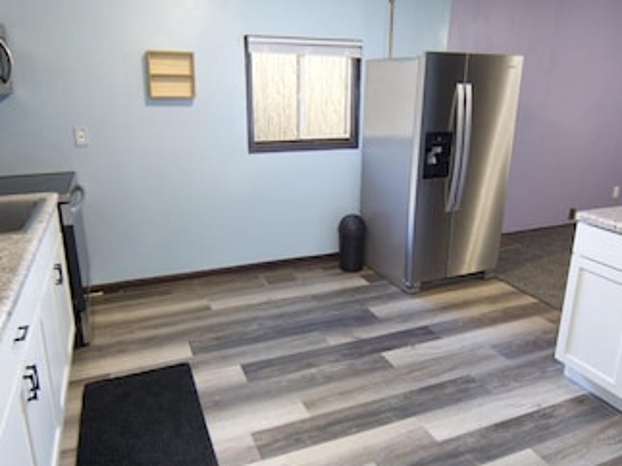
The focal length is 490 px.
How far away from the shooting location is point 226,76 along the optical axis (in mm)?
3553

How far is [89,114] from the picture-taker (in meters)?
3.30

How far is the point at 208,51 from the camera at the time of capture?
11.4 feet

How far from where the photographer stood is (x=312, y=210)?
4.10m

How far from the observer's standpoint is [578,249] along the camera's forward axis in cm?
238

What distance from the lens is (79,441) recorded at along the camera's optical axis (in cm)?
219

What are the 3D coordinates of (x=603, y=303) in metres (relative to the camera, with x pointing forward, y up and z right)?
(2.31, -0.34, 1.41)

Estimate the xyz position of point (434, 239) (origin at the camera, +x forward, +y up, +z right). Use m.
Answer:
(3.61, -0.05, 0.93)

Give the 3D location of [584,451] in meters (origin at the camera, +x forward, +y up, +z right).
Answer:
(2.10, -0.95, 1.20)

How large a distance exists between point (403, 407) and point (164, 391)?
1215 millimetres

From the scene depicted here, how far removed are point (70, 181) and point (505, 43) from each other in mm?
3821

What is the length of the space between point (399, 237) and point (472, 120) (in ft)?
3.29

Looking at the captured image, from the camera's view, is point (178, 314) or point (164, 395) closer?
point (164, 395)

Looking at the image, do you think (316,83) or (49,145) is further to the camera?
(316,83)

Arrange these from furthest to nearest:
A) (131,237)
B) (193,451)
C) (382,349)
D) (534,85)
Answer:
1. (534,85)
2. (131,237)
3. (382,349)
4. (193,451)

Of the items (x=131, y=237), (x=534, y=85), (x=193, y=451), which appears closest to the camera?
(x=193, y=451)

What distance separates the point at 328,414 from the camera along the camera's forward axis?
2361 millimetres

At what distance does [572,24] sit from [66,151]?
457 centimetres

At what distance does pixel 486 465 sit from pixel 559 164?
3837 millimetres

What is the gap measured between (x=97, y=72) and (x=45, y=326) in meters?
1.95

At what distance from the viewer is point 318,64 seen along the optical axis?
3907 millimetres

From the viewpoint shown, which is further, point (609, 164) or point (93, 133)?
point (609, 164)

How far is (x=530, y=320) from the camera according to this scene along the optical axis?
10.6ft
